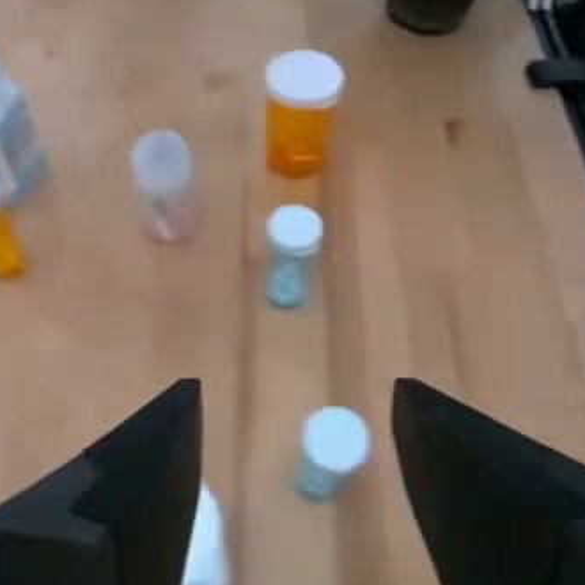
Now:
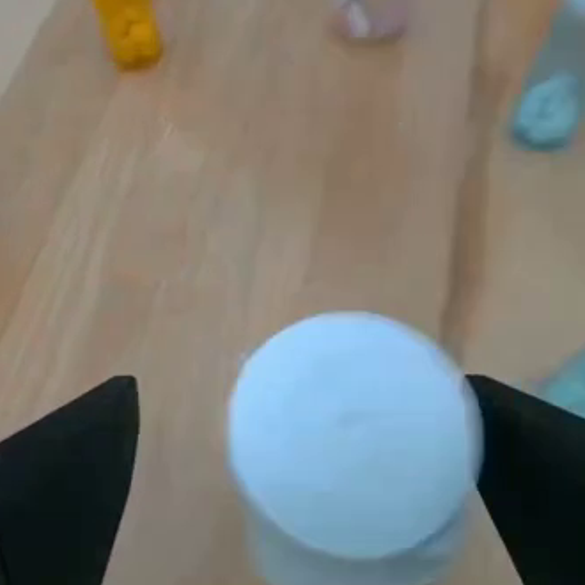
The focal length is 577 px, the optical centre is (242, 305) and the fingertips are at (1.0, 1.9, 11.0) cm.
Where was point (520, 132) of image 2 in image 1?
[271, 300]
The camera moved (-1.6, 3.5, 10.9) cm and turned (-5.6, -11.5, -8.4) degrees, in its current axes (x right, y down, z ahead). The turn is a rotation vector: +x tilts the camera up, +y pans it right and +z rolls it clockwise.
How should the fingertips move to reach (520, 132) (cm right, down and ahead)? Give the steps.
Match in image 1: (271, 300)
Lens distortion: small
Corrected for the turn = (271, 300) rotated by (5.6, 11.5, 8.4) degrees = (395, 256)
Parallax in x = 395 - 520 = -125 px
Pixels from centre = 395 - 242 = 153 px
Depth = (focal length * move right - pixels from centre * move ahead) / parallax = (577 * (-1.6) - 153 * 10.9) / (-125) = (-923.2 - 1667.7) / (-125) = -2590.9 / (-125) = 20.7 cm
Right of the camera: about 10.1 cm
Down from the camera: about -6.3 cm
From the fingertips = (right, down, depth) - fingertips = (10.1, -6.3, 20.7) - (1.0, 1.9, 11.0) = (9.1, -8.2, 9.7) cm
Between the fingers? no
